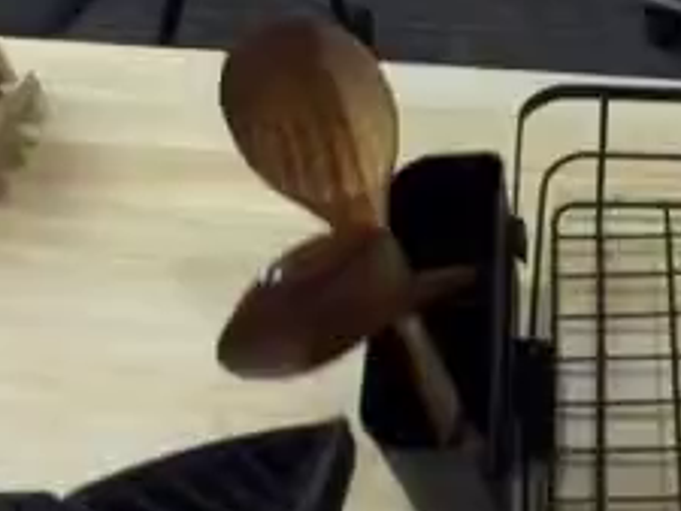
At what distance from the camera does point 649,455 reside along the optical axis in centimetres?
54.4

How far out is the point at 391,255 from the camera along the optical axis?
40.3cm

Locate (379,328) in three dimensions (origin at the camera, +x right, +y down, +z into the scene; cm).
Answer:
(1.5, 2.8, 43.2)

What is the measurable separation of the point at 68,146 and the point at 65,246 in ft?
0.26

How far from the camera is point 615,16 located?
2021mm

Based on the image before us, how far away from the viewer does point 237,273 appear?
2.156ft

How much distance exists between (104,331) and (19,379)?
4.8cm

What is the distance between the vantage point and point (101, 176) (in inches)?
28.26

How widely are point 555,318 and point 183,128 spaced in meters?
0.27

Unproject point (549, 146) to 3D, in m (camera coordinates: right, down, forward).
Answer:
(0.127, -0.068, 0.681)

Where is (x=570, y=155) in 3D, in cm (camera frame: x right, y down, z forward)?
(13.0, -5.8, 62.8)

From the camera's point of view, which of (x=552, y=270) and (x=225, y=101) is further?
(x=552, y=270)

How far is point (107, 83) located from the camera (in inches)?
30.22

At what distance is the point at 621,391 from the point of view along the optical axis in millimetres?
569

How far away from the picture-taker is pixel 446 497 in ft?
1.54

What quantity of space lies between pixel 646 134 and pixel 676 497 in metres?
0.24

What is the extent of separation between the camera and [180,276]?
0.66 m

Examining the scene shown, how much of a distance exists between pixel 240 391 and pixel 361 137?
0.648 feet

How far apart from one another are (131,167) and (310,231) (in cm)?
12.2
